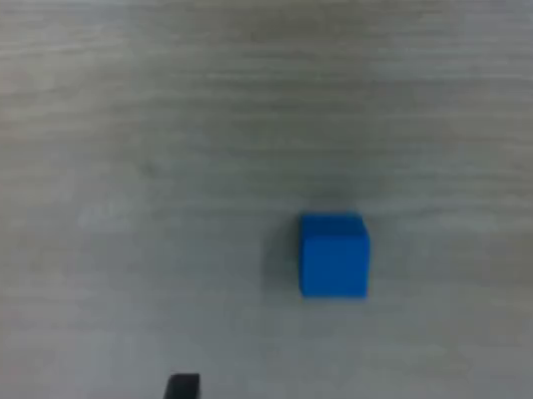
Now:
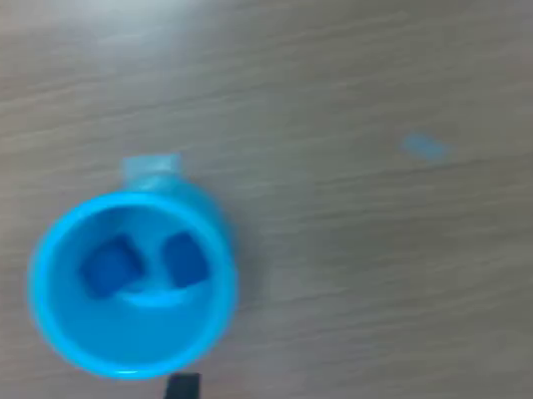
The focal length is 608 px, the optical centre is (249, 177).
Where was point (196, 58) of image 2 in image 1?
out of view
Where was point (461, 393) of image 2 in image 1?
[41, 256]
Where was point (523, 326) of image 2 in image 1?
[128, 166]
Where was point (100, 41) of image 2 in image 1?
out of view
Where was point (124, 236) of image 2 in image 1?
out of view
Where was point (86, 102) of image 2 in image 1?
out of view
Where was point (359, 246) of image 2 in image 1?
out of view
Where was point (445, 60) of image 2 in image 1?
out of view
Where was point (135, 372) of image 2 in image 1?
out of view
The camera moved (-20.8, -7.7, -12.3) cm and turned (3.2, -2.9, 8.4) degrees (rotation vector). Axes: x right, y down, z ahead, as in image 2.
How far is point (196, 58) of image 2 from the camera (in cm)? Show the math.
Match in image 1: out of view, so can't triangulate
Depth by eye ≈ 35.0 cm
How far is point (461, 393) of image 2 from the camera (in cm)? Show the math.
Match in image 1: (41, 256)
Lens distortion: small
Corrected for the turn = (41, 256) rotated by (-3.2, 2.9, -8.4) degrees = (89, 316)
Shift in x = 89 - 461 = -372 px
Pixels from centre = 89 - 249 = -160 px
Depth = (focal length · move right - pixels from centre · move ahead) / shift = (608 · (-20.8) - (-160) · (-12.3)) / (-372) = (-12646.4 - 1968) / (-372) = -14614.4 / (-372) = 39.3 cm
